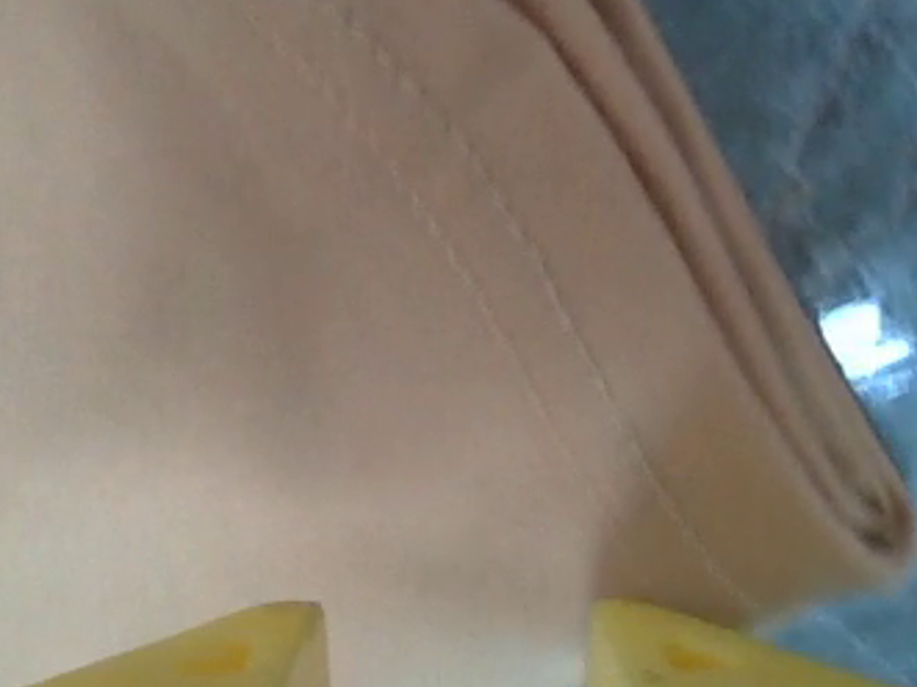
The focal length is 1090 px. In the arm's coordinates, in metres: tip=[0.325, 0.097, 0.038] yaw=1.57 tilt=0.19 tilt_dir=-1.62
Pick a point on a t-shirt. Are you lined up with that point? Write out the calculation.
T-shirt: at (114, 200)
Going straight down, the gripper lands at: (489, 528)
Error right in the picture ≈ -0.036 m
Error up in the picture ≈ 0.032 m
Picture right, in the arm's axes = (cos(yaw), sin(yaw)) = (cos(1.57), sin(1.57)) = (0.001, 1.000)
Picture up, in the arm's axes = (-sin(yaw), cos(yaw)) = (-1.000, 0.001)
Move = error right × picture right + error up × picture up = -0.036 × (0.001, 1.000) + 0.032 × (-1.000, 0.001) = (-0.032, -0.036) m
Goal = tip + move = (0.325, 0.097) + (-0.032, -0.036) = (0.293, 0.061) m
Distance to move = √((-0.032)² + (-0.036)²) = 0.048 m
Lined up (within 0.02 m)? 0.048 ≥ 0.02, so no
